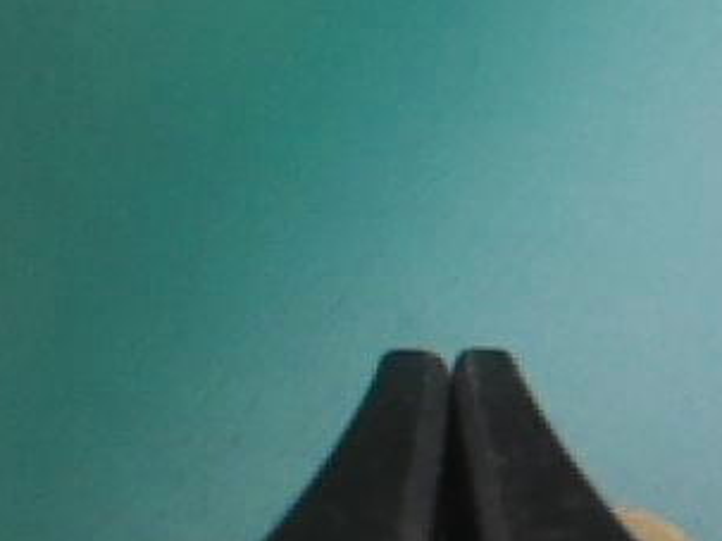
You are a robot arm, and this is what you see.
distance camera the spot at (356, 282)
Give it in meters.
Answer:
0.409m or so.
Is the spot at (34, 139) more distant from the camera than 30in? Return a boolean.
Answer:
False
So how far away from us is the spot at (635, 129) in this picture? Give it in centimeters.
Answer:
That's 41.8cm.
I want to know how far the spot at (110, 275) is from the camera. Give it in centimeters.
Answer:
It's roughly 41.5cm from the lens.
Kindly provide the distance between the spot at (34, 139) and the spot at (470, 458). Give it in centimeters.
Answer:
roughly 36.0cm
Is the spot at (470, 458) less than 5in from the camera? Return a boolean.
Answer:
True
